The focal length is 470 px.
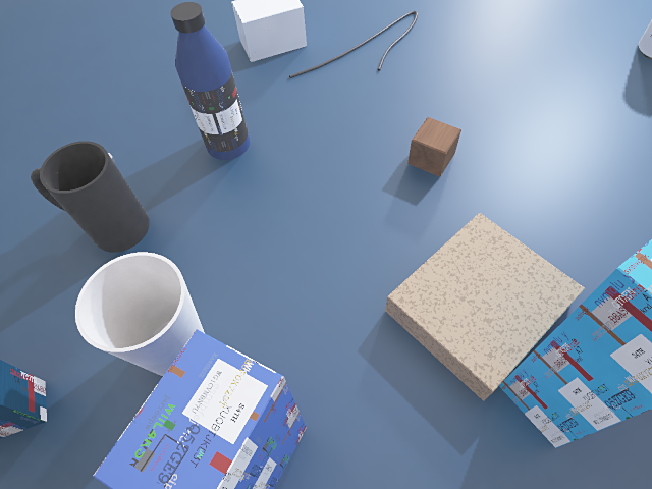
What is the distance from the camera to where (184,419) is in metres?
0.272

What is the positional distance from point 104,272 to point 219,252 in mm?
149

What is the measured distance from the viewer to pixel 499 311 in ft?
1.430

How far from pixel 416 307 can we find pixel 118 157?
1.382ft

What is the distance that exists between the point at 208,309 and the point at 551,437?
0.339 metres

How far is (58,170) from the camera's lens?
47.6 cm

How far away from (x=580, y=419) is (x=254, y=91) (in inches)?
21.38

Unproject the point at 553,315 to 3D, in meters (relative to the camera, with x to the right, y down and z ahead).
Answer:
(0.208, 0.065, 0.431)

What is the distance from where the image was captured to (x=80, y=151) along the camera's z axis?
47.9 centimetres

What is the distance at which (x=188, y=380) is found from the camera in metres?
0.284

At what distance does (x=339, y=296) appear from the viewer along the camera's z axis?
19.26 inches

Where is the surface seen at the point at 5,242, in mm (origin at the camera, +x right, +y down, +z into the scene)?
(-368, -2, 544)

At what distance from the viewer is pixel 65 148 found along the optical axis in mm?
469

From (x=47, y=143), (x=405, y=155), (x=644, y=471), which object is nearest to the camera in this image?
(x=644, y=471)

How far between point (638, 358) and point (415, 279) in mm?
215

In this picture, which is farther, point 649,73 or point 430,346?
point 649,73

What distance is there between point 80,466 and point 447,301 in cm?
36.0

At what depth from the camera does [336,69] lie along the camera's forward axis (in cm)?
67.3

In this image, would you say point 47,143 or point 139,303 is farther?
point 47,143

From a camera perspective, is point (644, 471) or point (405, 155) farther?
point (405, 155)

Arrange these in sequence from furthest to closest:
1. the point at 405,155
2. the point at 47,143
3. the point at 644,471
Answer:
1. the point at 47,143
2. the point at 405,155
3. the point at 644,471

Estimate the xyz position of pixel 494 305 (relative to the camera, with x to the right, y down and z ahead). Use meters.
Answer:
(0.156, 0.056, 0.439)

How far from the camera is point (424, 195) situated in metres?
0.552
